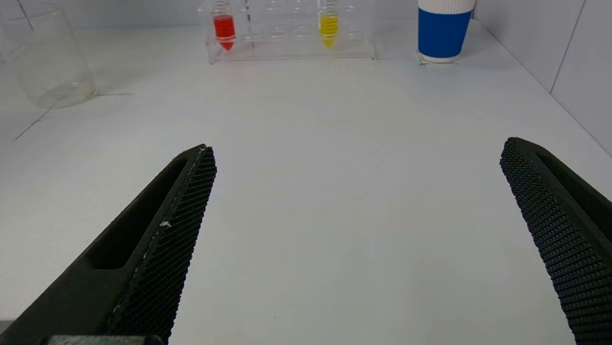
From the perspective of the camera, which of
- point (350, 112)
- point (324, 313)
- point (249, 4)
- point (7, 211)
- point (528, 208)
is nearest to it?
point (528, 208)

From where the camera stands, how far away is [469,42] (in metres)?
0.56

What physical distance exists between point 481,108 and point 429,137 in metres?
0.09

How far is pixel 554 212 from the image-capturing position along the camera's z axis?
0.09 meters

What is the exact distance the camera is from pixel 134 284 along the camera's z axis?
3.01 inches

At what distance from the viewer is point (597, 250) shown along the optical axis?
7.6 cm

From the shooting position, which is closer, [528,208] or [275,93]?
[528,208]

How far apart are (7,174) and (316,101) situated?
311 millimetres

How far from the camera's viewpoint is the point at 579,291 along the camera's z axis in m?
0.08

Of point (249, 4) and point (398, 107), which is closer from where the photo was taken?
point (398, 107)

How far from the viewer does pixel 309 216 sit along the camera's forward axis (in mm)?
297

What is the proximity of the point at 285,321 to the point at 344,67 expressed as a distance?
0.37 meters

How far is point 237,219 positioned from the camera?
0.987ft

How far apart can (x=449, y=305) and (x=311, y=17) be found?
57.1 cm

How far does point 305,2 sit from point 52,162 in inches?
18.41

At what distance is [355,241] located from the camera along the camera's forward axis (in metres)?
0.28

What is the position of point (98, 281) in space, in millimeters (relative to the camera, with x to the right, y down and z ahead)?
(-40, 21, 76)

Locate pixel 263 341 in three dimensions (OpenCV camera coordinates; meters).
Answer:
(-0.024, 0.097, 0.222)

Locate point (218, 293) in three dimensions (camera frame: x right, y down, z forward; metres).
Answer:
(-0.056, 0.078, 0.249)

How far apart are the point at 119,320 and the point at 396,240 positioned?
22.7 centimetres

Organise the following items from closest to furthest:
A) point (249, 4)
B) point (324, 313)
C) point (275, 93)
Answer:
point (324, 313) < point (275, 93) < point (249, 4)

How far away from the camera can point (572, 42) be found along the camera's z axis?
37.8cm
